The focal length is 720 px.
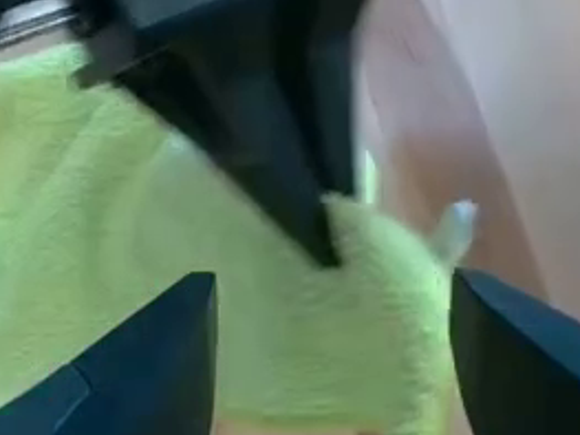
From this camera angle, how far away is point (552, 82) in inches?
12.73

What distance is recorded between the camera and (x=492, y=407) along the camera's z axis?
9.2 centimetres

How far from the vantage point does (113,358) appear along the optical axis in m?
0.07

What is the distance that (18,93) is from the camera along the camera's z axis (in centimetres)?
35.5

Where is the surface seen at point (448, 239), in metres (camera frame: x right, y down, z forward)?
(0.067, 0.009, 0.307)

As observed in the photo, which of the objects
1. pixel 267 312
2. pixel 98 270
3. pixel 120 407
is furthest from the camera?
pixel 98 270

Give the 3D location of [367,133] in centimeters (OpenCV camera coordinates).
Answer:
(3.5, -3.9, 33.0)

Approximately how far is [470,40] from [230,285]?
160 millimetres

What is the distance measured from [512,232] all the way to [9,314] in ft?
0.75

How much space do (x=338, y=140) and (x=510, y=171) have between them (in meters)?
0.14

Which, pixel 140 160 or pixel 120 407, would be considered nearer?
pixel 120 407

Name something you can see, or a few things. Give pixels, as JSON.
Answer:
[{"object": "peak", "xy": [404, 257]}]

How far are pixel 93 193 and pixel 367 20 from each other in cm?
15.7

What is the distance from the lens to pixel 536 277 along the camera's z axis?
29.9 centimetres

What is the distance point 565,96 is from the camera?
1.051 ft

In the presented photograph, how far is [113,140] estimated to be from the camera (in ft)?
1.13

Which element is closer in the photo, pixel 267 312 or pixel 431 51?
pixel 267 312

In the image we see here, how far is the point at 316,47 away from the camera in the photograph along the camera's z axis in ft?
0.58
